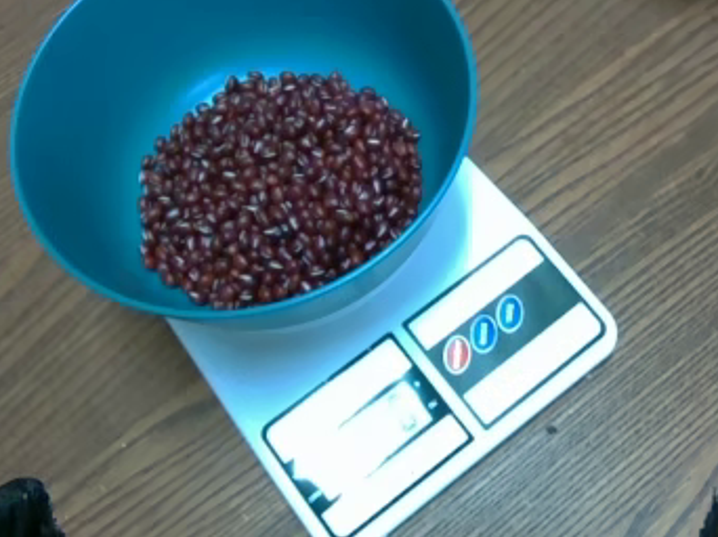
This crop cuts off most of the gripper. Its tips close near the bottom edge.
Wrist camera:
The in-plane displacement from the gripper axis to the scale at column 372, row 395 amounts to 0.7 cm to the left and 9.5 cm down.
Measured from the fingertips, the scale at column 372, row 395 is 18.8 cm away.
